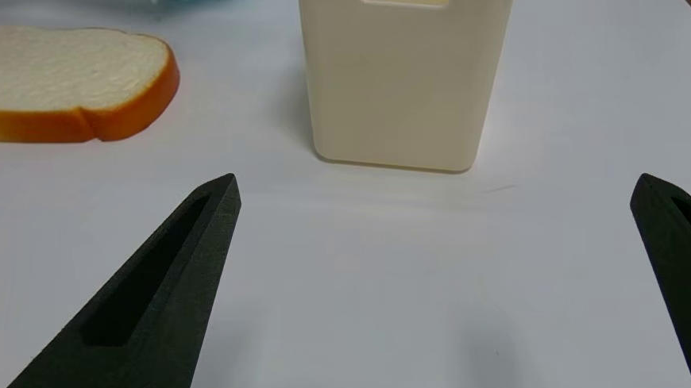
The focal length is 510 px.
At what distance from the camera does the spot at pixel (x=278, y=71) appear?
about 38.3 cm

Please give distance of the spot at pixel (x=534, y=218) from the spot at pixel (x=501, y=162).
about 4.9 cm

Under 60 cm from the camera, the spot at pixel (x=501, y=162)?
yes

